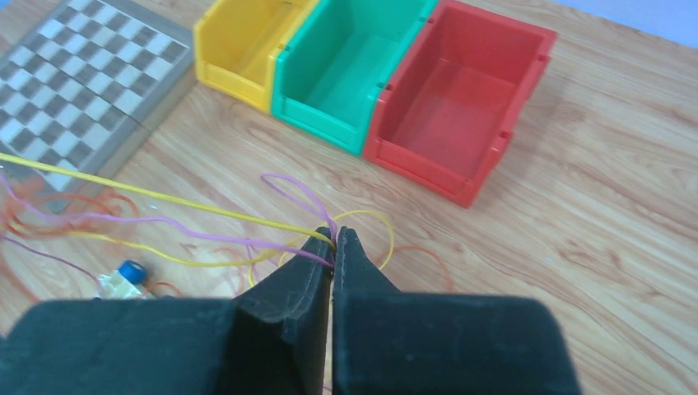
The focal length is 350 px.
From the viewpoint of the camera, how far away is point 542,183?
1.191 ft

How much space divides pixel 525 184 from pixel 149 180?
1.436ft

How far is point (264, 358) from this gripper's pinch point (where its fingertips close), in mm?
97

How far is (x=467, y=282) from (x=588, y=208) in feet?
0.47

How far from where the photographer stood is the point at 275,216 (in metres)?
0.40

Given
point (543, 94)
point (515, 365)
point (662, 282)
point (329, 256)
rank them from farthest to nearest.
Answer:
point (543, 94)
point (662, 282)
point (329, 256)
point (515, 365)

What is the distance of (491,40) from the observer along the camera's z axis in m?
0.37

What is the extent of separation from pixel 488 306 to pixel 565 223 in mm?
373

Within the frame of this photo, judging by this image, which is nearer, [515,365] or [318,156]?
[515,365]

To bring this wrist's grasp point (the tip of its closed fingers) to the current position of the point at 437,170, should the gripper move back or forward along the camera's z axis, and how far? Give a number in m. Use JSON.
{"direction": "forward", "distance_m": 0.190}

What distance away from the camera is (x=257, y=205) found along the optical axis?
1.326 feet

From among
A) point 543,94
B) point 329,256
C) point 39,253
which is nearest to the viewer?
point 329,256

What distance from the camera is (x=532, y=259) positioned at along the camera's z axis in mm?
339

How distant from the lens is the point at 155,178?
1.437 ft

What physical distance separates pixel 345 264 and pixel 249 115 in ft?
1.27

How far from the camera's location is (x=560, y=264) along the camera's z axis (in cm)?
33.4

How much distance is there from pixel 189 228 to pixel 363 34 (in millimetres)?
325

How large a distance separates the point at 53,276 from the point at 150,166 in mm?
168

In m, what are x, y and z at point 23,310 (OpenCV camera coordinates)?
(-0.371, 0.133, 0.404)

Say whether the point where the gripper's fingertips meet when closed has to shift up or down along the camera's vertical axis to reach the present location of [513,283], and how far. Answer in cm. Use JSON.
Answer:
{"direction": "down", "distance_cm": 6.6}

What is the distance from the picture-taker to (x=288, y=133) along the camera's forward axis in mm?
430

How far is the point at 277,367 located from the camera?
2.25 inches

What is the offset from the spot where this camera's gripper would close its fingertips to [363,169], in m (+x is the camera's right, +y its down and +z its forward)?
(0.026, -0.047, 0.250)

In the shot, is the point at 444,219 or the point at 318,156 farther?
the point at 318,156

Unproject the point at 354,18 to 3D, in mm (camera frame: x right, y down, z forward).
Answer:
(11, -222, 442)

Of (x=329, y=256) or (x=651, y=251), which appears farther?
(x=651, y=251)

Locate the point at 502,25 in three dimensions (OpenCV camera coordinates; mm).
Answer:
(155, -167, 346)
